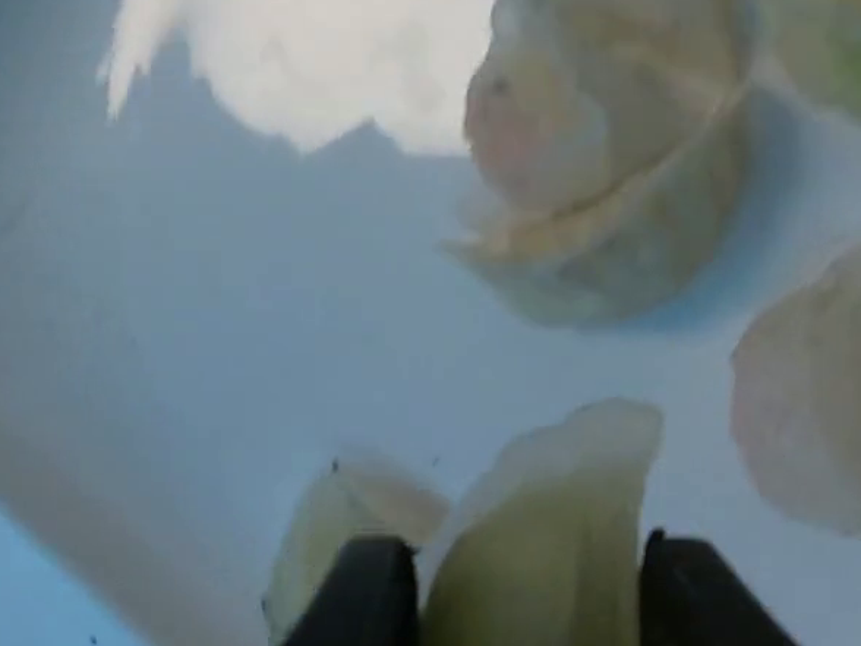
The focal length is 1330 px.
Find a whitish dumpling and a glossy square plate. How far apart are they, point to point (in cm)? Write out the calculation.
Whitish dumpling: pixel (829, 415), depth ≈ 20.9 cm
Glossy square plate: pixel (166, 312), depth ≈ 26.6 cm
Gap across the image ≈ 11.9 cm
Depth gap = 26.6 − 20.9 = 5.7 cm
Straight-line distance = √(gap across the image² + depth gap²) = √(11.9² + 5.7²) = 13.2 cm
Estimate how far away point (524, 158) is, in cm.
23.1
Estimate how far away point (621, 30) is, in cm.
22.2
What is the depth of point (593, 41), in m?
0.225
